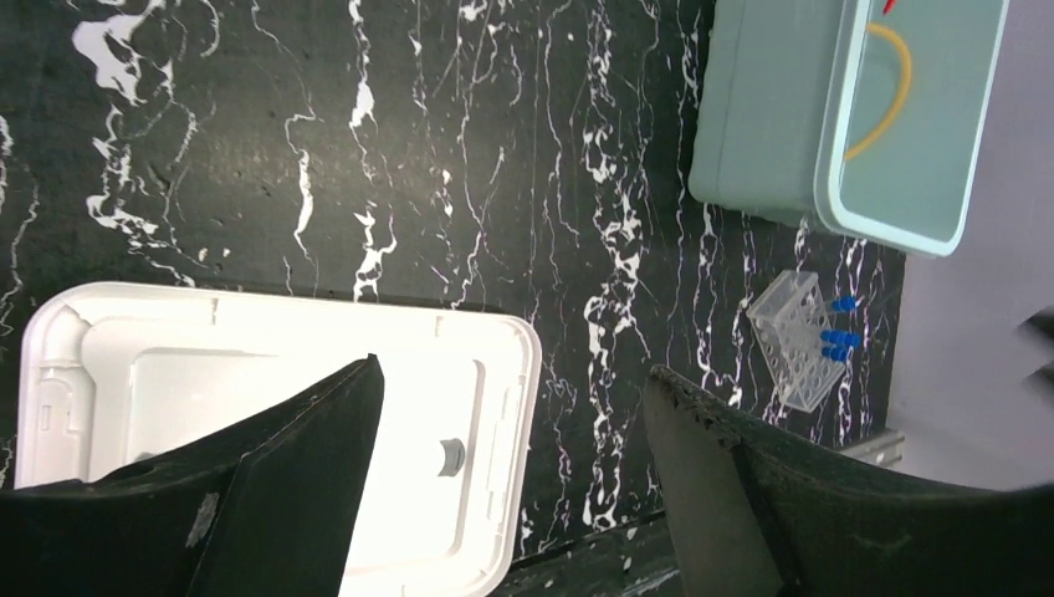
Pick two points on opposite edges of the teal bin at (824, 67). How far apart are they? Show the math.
True size ≈ 23.1 cm
Opposite edges: (705, 79), (981, 130)
Size in the image = √((981 − 705)² + (130 − 79)²) = 281 px
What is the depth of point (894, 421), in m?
0.76
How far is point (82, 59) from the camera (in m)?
0.26
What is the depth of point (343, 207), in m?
0.33
